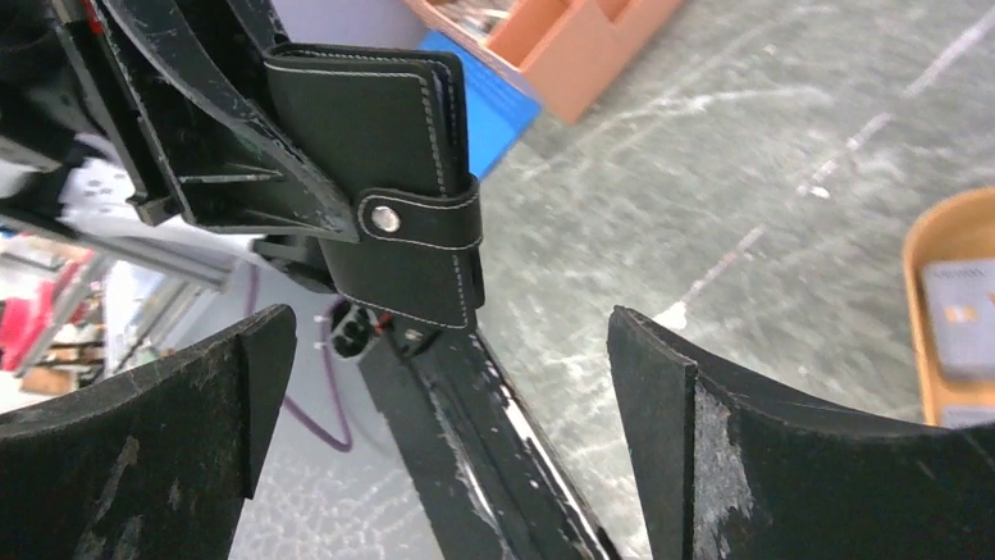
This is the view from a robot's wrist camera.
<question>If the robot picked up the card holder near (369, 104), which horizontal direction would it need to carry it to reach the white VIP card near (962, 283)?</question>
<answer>right</answer>
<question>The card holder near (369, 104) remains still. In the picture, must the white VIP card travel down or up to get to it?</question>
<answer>up</answer>
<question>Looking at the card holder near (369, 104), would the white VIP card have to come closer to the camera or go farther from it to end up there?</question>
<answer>closer</answer>
